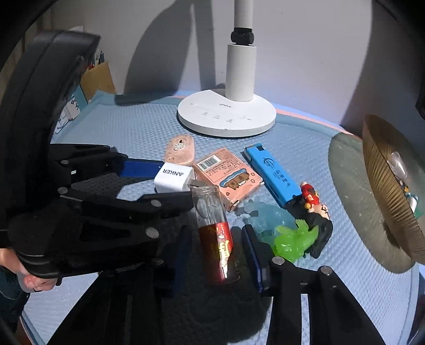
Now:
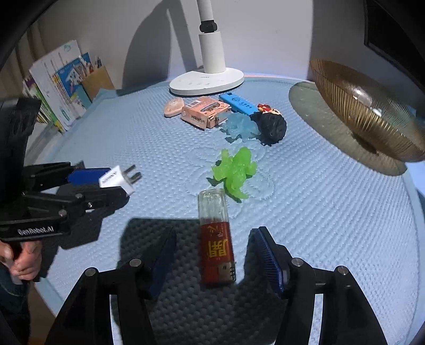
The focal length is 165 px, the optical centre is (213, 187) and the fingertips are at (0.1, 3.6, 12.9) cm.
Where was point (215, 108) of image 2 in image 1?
[242, 183]
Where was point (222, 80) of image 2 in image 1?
[249, 119]
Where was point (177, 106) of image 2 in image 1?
[183, 155]
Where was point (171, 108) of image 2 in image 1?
[175, 156]
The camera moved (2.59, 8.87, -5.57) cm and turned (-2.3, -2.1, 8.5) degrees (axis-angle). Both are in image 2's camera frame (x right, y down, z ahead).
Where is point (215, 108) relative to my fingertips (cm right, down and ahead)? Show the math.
Same point in image 1: (242, 183)
Lens distortion: too large to triangulate
Depth ≈ 19.5 cm
Right of the camera ≈ 0.2 cm
Down from the camera ≈ -10.3 cm
Offset = (right, down, depth) − fingertips = (0.2, -10.3, 19.5) − (0.1, 3.6, 12.9) = (0.1, -13.9, 6.6) cm
Would closing now pinch that exact spot? no
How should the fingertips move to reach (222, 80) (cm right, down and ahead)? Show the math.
Same point in image 1: (249, 119)
Lens distortion: too large to triangulate
Depth ≈ 25.7 cm
Right of the camera ≈ 1.6 cm
Down from the camera ≈ -19.7 cm
Offset = (right, down, depth) − fingertips = (1.6, -19.7, 25.7) − (0.1, 3.6, 12.9) = (1.5, -23.3, 12.8) cm
Would closing now pinch that exact spot? no
